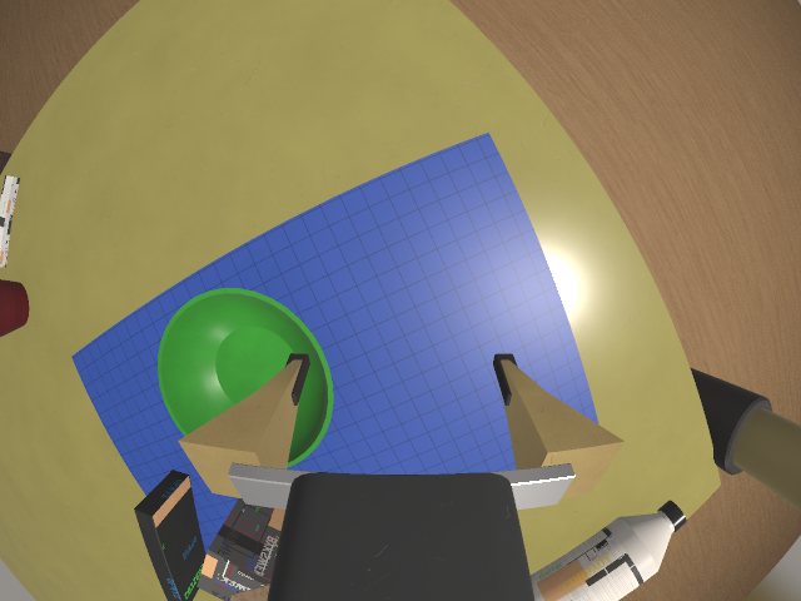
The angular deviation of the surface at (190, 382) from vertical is 39°.
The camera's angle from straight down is 6°.
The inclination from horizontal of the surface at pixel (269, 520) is 90°.
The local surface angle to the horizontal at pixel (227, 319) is 40°.
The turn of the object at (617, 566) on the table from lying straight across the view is 34°.
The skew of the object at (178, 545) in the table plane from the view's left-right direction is 84°.
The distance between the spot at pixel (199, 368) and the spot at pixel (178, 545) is 152 millimeters.
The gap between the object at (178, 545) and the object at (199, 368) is 62 millimeters.
